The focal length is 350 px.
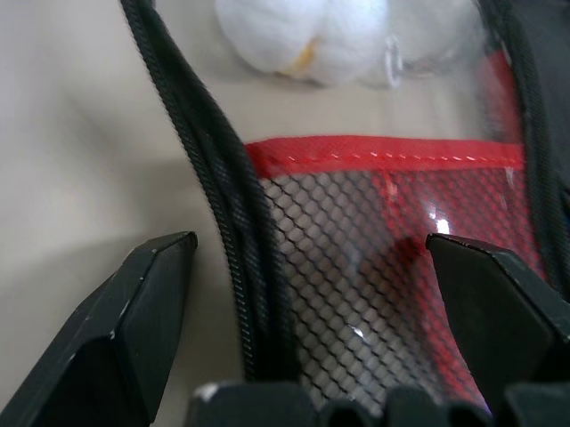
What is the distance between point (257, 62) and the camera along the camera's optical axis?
0.129 meters

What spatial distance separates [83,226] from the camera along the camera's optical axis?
0.315 feet

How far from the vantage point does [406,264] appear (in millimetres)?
105

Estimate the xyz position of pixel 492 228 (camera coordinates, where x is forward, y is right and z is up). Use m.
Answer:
(0.127, 0.076, -0.004)

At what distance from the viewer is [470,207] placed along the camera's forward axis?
12.4 centimetres

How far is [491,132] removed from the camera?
0.522 ft

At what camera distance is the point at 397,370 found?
0.312 feet

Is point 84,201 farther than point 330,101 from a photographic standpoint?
No

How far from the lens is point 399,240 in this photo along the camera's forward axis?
107 millimetres

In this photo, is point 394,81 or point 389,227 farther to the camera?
point 394,81

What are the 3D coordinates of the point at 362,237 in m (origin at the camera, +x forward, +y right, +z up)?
(0.101, 0.022, -0.006)

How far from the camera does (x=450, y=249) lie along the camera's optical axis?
8.9cm

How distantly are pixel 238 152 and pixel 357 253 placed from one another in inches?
1.75

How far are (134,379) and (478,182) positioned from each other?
0.418 ft

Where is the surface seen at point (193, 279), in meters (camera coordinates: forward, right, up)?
(0.097, -0.025, -0.018)

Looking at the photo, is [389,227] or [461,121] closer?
[389,227]

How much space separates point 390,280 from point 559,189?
0.097 m

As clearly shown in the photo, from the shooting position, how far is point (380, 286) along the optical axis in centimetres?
9.9

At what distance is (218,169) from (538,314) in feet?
0.223

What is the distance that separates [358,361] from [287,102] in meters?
0.094
